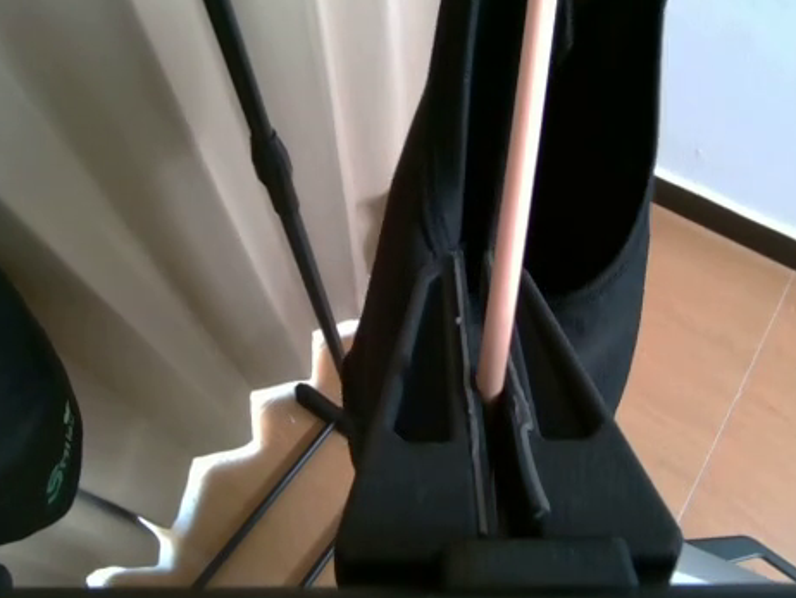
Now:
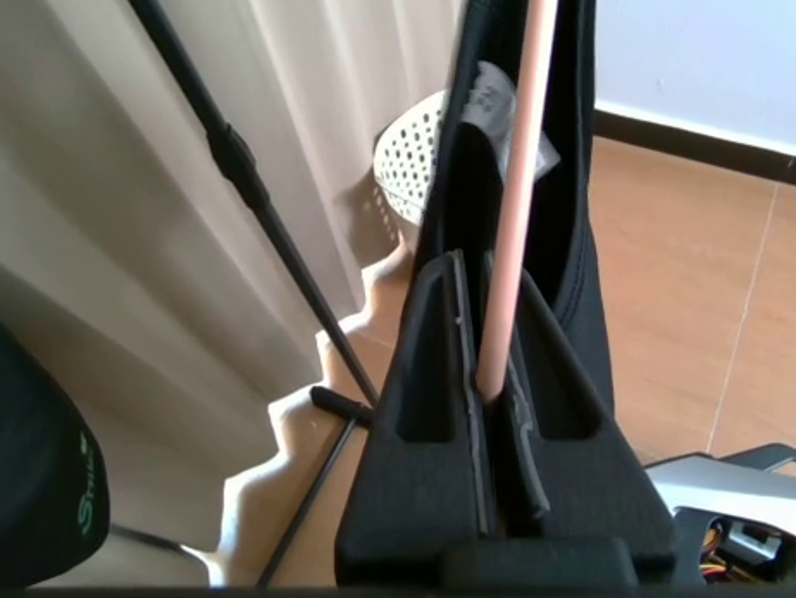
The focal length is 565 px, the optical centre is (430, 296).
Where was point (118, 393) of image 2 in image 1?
[108, 360]
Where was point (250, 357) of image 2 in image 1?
[245, 345]
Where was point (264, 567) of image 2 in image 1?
[218, 552]
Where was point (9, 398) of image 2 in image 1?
[4, 359]
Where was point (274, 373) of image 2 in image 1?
[265, 363]
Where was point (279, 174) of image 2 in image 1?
[310, 173]
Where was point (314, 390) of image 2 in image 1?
[299, 386]
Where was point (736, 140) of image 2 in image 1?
[762, 221]
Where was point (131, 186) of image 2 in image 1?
[165, 163]
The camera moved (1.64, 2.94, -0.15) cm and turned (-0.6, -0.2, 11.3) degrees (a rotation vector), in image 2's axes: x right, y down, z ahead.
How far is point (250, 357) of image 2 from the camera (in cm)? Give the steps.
Same point in image 1: (245, 345)
Lens distortion: small
Corrected for the turn = (245, 345) rotated by (0.6, 0.2, -11.3) degrees = (260, 374)
Parallax in y = 374 - 357 = 17 px
Pixels from centre = 374 - 296 = 78 px
Depth = (focal length × move down - pixels from centre × move ahead) / parallax = (565 × 2.94 - 78 × (-0.15)) / 17 = (1661.1 - (-11.7)) / 17 = 1672.8 / 17 = 98.4 cm
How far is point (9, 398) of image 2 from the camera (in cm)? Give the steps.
Same point in image 1: (4, 359)
Lens distortion: small
Corrected for the turn = (4, 359) rotated by (0.6, 0.2, -11.3) degrees = (28, 435)
Parallax in y = 435 - 398 = 37 px
Pixels from centre = 435 - 296 = 139 px
Depth = (focal length × move down - pixels from centre × move ahead) / parallax = (565 × 2.94 - 139 × (-0.15)) / 37 = (1661.1 - (-20.85)) / 37 = 1681.95 / 37 = 45.5 cm
